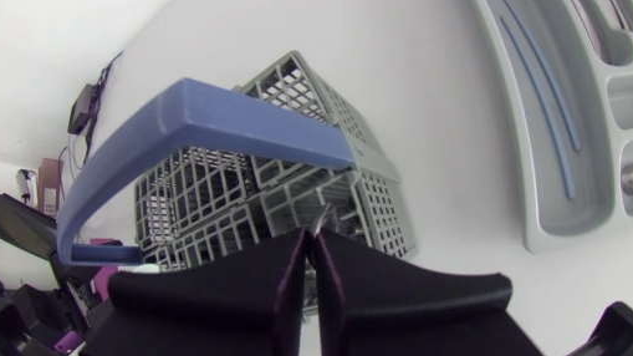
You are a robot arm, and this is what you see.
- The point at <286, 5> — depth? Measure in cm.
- 33.2 centimetres
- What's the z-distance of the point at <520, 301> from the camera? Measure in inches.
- 6.9 inches
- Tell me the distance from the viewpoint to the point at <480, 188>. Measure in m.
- 0.205 metres
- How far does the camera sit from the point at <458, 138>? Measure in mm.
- 218 millimetres
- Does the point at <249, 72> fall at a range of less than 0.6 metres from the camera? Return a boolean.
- true
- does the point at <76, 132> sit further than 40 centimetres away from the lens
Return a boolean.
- true
